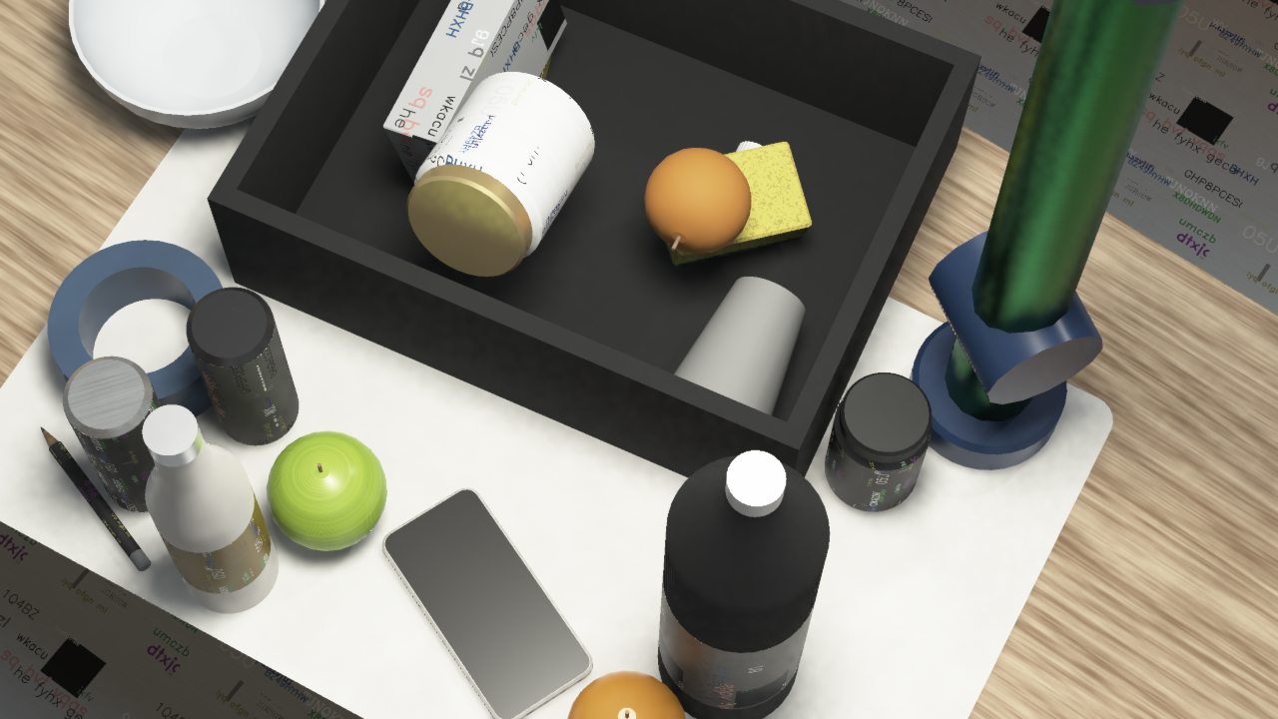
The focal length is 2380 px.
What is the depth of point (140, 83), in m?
1.63
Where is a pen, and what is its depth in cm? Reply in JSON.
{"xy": [97, 502], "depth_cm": 151.2}
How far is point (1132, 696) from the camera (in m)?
1.48
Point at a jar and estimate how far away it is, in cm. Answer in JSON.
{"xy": [879, 441], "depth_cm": 144.0}
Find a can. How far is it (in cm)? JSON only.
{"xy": [243, 364], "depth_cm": 142.2}
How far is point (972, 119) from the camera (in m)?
2.54
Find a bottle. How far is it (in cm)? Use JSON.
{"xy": [739, 585], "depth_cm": 124.5}
